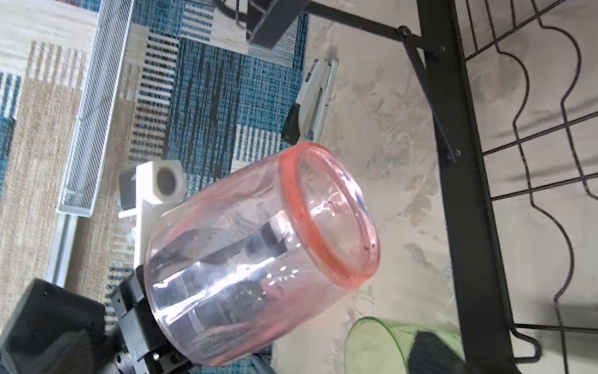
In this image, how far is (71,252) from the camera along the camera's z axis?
0.623m

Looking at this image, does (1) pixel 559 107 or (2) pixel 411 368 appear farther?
(1) pixel 559 107

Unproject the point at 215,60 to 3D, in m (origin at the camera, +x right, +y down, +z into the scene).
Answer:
(-0.175, -0.244, 0.725)

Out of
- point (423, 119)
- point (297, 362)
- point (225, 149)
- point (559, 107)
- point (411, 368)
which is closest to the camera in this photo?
point (411, 368)

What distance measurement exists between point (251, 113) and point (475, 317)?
567mm

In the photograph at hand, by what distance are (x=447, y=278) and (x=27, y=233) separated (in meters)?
0.639

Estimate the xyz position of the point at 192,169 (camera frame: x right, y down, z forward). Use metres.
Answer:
(-0.216, -0.034, 0.718)

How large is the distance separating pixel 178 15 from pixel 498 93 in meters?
0.585

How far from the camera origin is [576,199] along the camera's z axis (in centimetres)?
30.2

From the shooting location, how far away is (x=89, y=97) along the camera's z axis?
0.568 m

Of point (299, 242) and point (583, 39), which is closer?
point (299, 242)

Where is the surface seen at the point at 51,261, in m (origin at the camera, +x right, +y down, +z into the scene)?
(-0.430, 0.121, 0.598)

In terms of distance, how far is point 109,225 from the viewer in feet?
2.139

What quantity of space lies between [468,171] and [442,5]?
0.161 metres

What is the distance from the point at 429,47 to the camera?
0.342 m

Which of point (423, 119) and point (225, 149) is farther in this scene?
point (225, 149)

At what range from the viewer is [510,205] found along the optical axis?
1.145 ft

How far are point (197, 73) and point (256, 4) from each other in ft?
1.714

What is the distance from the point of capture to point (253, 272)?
0.161 metres

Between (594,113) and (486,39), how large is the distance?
0.119 m

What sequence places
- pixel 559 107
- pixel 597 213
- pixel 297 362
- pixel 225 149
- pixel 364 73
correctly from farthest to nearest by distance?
pixel 225 149
pixel 297 362
pixel 364 73
pixel 559 107
pixel 597 213

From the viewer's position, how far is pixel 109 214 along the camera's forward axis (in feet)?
2.135

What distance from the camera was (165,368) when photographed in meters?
0.240
